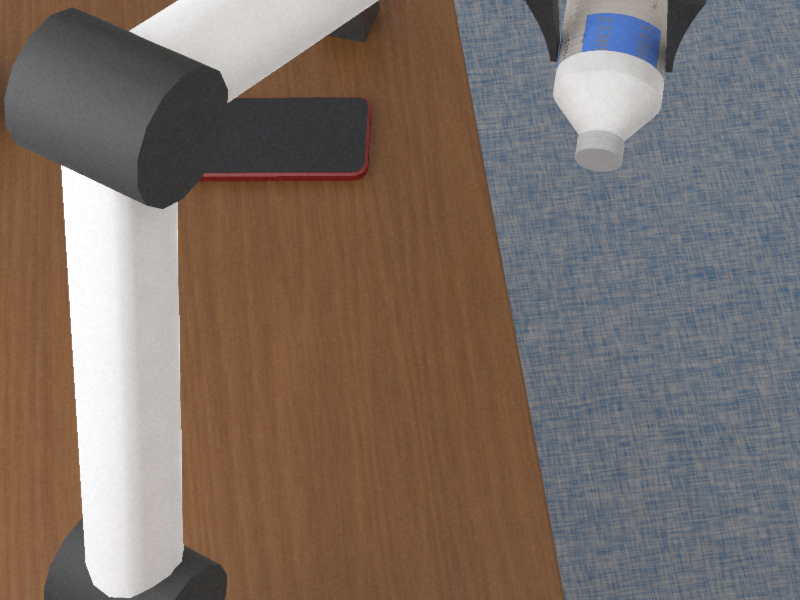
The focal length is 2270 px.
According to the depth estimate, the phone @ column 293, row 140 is 1.55 m from the camera.
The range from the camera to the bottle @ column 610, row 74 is 1.42 m.
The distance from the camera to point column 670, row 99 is 2.61 m.
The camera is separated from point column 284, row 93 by 1.60 m.
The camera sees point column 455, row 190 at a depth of 1.53 m.
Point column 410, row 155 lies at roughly 1.55 m from the camera.
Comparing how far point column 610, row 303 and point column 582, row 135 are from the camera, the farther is point column 610, row 303.
